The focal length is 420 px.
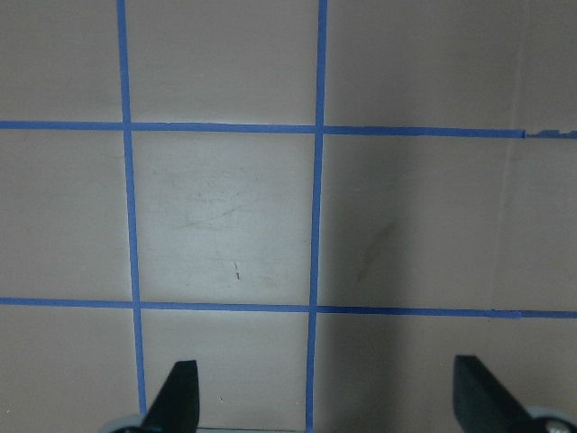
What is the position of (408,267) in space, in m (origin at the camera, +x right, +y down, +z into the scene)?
(0.156, 0.065, 0.554)

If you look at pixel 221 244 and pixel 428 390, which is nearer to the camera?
pixel 221 244

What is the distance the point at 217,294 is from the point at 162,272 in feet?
0.26

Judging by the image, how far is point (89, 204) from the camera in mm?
541

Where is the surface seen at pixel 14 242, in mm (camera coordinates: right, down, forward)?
(-366, 32, 553)

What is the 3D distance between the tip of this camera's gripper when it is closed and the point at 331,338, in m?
0.43

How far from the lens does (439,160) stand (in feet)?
1.72

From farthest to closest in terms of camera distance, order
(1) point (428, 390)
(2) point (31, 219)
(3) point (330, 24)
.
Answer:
(1) point (428, 390), (2) point (31, 219), (3) point (330, 24)

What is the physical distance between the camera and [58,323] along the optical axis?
575 millimetres

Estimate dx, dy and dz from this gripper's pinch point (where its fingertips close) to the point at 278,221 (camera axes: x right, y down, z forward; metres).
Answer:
(-0.029, -0.053, 0.383)

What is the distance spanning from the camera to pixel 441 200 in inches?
21.07

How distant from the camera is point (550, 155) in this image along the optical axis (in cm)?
52.2

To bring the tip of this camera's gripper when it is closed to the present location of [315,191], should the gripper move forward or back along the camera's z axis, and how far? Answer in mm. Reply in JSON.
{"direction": "forward", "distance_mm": 374}

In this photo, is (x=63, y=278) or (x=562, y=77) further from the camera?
(x=63, y=278)

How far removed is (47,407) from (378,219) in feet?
1.78

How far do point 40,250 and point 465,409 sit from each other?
1.878ft

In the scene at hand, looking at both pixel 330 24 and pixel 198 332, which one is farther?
pixel 198 332

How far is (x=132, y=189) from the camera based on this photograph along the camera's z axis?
21.14 inches

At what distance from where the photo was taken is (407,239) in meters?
0.55

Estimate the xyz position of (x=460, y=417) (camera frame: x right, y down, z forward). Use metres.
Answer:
(0.057, 0.067, 0.140)

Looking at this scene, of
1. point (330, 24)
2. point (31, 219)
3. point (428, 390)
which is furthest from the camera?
point (428, 390)

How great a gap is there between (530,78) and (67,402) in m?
0.76

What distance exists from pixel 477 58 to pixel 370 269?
290mm

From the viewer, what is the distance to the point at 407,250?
549mm

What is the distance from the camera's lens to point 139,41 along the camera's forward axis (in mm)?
500

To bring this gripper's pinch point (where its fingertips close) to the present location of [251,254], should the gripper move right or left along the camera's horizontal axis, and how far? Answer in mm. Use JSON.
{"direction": "left", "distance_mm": 65}

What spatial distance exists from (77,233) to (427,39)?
0.50 meters
